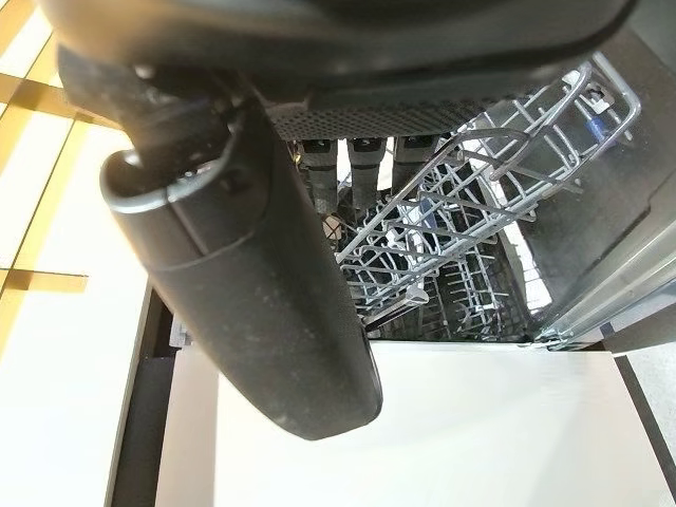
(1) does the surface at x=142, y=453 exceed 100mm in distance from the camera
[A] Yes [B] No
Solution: [A]
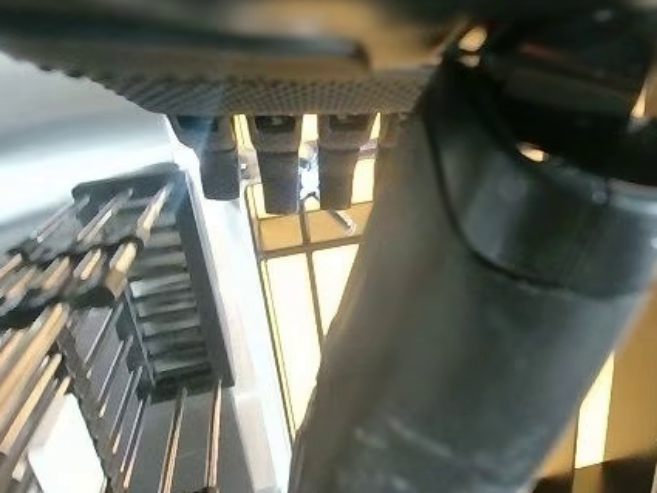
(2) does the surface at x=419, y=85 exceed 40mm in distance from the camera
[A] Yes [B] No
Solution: [A]
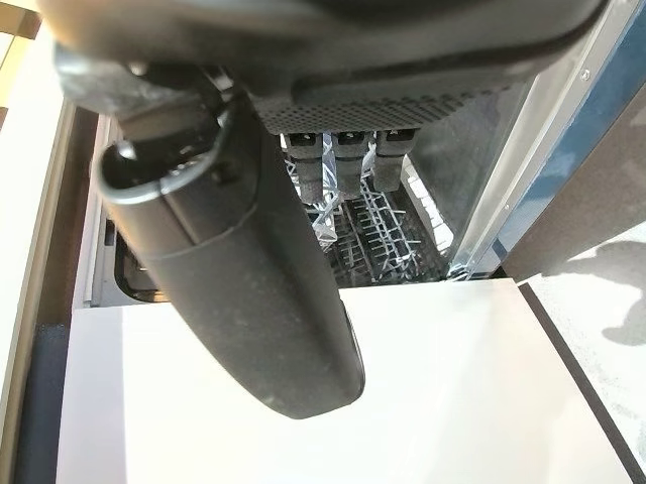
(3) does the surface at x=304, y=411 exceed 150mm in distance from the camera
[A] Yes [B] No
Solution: [B]
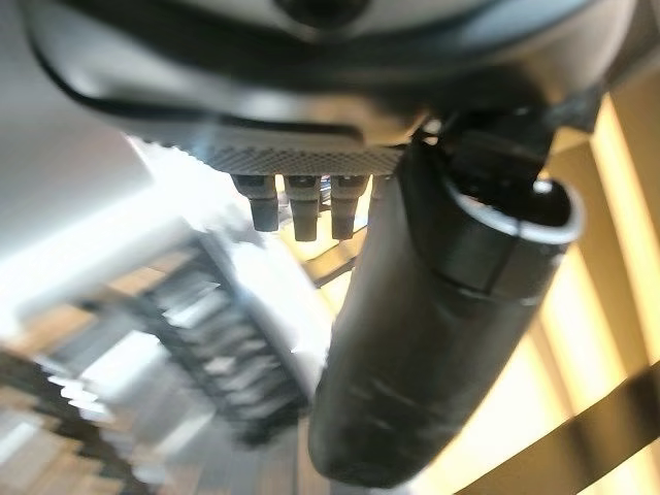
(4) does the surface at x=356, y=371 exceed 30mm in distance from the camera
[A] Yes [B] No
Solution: [A]
